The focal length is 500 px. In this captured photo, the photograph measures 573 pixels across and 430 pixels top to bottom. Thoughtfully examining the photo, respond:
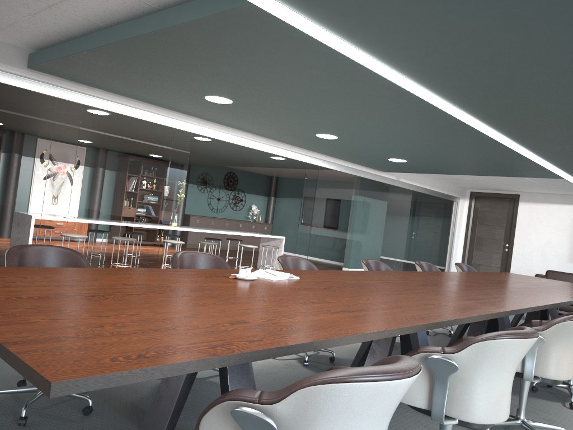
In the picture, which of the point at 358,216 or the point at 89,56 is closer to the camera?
the point at 89,56

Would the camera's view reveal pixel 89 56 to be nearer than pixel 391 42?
No

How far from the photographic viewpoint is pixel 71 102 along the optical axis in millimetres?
4568

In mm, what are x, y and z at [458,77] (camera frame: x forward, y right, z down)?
(2978, 1033, -824)

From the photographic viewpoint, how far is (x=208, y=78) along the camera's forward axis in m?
3.73

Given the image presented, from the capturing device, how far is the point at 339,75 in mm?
3250

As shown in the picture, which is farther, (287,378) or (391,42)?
(287,378)

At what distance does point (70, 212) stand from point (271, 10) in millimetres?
3188

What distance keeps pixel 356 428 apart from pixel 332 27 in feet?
6.39

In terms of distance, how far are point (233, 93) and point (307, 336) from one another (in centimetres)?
295

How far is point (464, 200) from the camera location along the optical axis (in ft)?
35.8

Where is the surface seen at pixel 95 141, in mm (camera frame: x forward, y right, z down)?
(4775, -1834, -708)

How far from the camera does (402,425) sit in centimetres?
277

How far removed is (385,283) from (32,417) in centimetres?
221

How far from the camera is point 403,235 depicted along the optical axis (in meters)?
9.28

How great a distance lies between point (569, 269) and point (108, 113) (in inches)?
345

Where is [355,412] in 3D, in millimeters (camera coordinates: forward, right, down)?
(1101, 152, 437)

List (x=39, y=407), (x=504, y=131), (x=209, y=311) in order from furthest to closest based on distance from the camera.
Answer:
1. (x=504, y=131)
2. (x=39, y=407)
3. (x=209, y=311)

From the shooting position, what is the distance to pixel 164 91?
4.38 meters

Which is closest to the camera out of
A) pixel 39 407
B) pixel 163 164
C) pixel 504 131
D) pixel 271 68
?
pixel 39 407

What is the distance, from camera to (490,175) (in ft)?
23.3

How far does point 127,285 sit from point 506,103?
2748 millimetres

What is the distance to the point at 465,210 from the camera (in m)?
11.0
